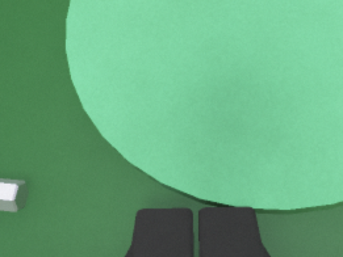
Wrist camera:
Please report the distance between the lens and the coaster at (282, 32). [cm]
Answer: About 11.4 centimeters
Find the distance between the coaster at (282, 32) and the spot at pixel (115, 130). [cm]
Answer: About 4.3 centimeters
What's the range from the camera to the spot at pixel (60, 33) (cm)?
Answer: About 13.0 centimeters
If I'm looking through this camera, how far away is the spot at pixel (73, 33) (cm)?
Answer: About 12.4 centimeters
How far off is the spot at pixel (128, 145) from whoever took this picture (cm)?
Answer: About 11.1 centimeters
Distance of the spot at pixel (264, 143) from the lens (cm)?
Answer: About 10.5 centimeters
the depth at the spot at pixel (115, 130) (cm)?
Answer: About 11.3 centimeters
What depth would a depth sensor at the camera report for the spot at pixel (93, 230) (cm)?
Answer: About 10.9 centimeters
